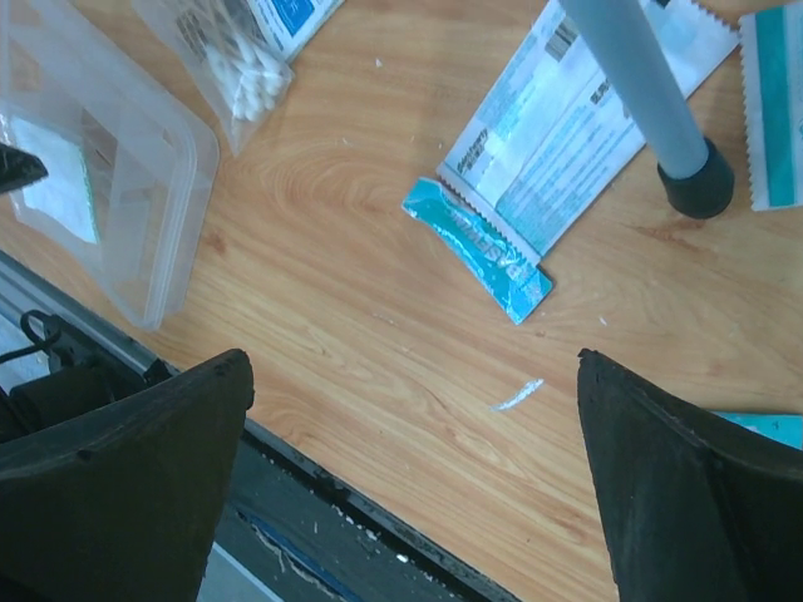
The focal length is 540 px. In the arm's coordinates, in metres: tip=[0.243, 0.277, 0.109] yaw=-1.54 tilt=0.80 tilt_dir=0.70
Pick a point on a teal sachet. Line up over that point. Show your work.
Teal sachet: pixel (478, 250)
Spot straight below the gripper: (534, 290)
Error right in the image ≈ -0.025 m
Error up in the image ≈ 0.015 m
Image right, in the arm's axes = (cos(yaw), sin(yaw)) = (cos(-1.54), sin(-1.54)) = (0.031, -1.000)
Image up, in the arm's axes = (-sin(yaw), cos(yaw)) = (1.000, 0.031)
Move = error right * image right + error up * image up = -0.025 * (0.031, -1.000) + 0.015 * (1.000, 0.031) = (0.014, 0.025) m
Target = tip + move = (0.243, 0.277) + (0.014, 0.025) = (0.257, 0.302) m
Length of the move = sqrt(0.014^2 + 0.025^2) = 0.029 m
Already lined up (within 0.02 m)? 0.029 >= 0.02, so no
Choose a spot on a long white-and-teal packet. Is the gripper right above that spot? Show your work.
Long white-and-teal packet: pixel (569, 113)
Spot straight below the gripper: (534, 290)
Error right in the image ≈ 0.011 m
Error up in the image ≈ 0.069 m
Image right, in the arm's axes = (cos(yaw), sin(yaw)) = (cos(-1.54), sin(-1.54)) = (0.031, -1.000)
Image up, in the arm's axes = (-sin(yaw), cos(yaw)) = (1.000, 0.031)
Move = error right * image right + error up * image up = 0.011 * (0.031, -1.000) + 0.069 * (1.000, 0.031) = (0.069, -0.009) m
Target = tip + move = (0.243, 0.277) + (0.069, -0.009) = (0.312, 0.268) m
Length of the move = sqrt(0.069^2 + (-0.009)^2) = 0.070 m
Lined up (within 0.02 m)? 0.070 >= 0.02, so no
